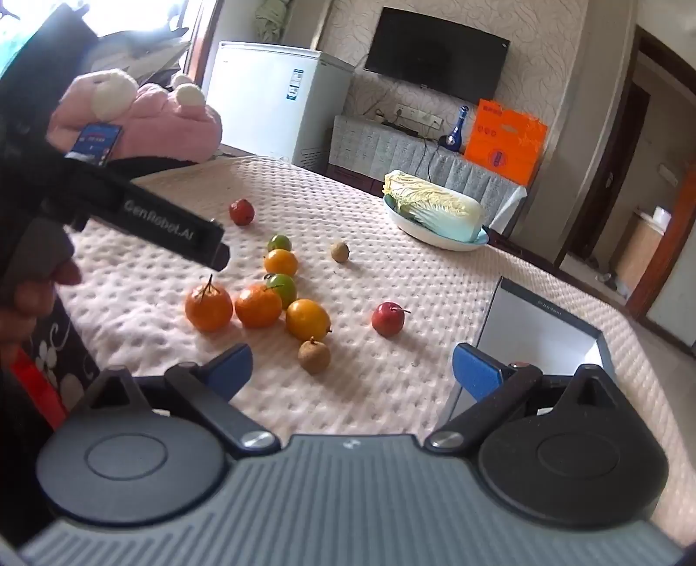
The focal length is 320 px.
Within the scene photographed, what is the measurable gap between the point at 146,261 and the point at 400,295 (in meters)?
0.276

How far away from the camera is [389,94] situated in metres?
2.042

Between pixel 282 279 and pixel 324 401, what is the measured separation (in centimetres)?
11.9

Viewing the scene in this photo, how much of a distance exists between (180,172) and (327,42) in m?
2.178

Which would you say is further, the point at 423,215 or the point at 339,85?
the point at 339,85

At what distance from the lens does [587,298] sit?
0.531 meters

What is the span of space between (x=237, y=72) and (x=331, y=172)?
3.051 feet

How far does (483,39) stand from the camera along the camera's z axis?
5.157ft

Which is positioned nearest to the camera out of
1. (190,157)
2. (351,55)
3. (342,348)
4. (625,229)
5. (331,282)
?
(342,348)

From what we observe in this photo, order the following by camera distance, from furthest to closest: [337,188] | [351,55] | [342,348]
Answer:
1. [351,55]
2. [337,188]
3. [342,348]

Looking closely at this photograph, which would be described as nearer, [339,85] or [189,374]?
[189,374]

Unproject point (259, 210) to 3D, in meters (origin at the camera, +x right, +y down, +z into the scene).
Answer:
(-0.135, -0.083, 0.452)

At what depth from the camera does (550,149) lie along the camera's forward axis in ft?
5.649

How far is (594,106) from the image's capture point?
4.842ft

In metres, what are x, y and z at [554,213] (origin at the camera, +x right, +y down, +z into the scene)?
(1.356, -0.360, 1.856)

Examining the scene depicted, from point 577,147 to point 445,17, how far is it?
124.6cm

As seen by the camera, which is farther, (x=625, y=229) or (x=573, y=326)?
(x=625, y=229)

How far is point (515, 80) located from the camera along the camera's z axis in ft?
5.464

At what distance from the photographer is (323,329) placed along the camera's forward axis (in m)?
0.251

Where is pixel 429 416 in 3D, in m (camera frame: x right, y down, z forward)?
(0.057, 0.112, 0.220)

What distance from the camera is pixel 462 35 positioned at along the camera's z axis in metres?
1.610

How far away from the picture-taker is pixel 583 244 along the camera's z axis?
9.178 feet

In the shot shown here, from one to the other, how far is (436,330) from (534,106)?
81.98 inches
